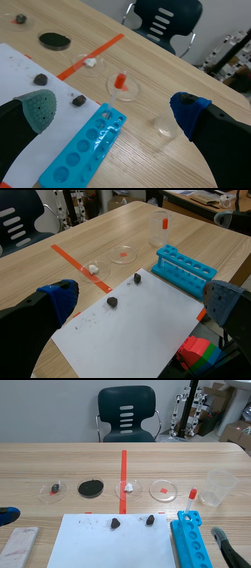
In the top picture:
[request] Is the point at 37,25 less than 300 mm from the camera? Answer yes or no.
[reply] No.
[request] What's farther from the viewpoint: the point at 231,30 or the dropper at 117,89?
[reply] The point at 231,30.
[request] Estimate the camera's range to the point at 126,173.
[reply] 28.2 cm.
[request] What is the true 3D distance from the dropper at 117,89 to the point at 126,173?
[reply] 16.6 cm.
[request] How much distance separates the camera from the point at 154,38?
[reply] 123.7 cm.
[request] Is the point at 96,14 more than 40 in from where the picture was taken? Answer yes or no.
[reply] No.
